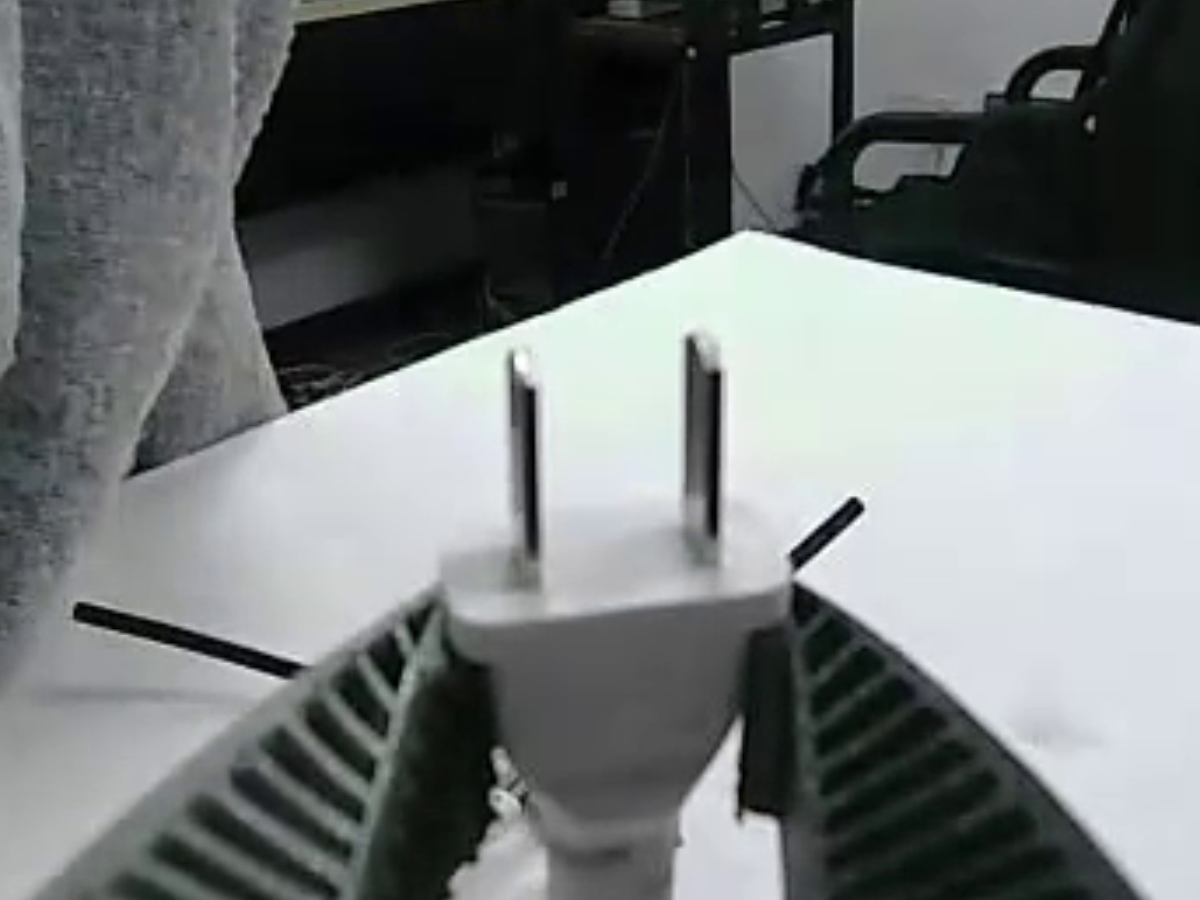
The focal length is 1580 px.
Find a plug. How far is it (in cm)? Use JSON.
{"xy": [610, 621], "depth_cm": 11.9}
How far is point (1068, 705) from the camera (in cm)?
40.7
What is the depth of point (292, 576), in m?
0.475
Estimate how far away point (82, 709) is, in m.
0.412
